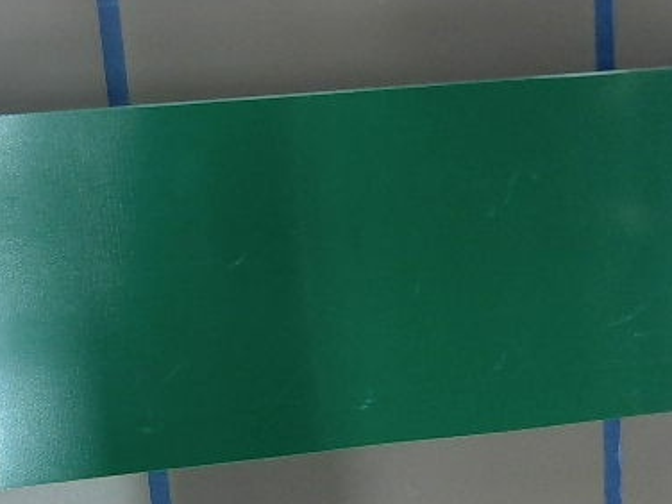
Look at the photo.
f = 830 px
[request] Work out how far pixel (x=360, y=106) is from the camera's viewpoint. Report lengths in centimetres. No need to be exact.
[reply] 34 centimetres from the camera.
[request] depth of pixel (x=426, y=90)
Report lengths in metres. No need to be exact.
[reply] About 0.35 metres from the camera.
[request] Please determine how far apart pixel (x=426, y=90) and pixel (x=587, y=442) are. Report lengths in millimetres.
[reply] I get 221 millimetres.
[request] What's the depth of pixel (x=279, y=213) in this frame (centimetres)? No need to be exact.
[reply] About 34 centimetres from the camera.
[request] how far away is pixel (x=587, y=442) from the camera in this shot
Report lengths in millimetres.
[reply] It's about 452 millimetres away.
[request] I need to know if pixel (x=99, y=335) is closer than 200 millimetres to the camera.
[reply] No
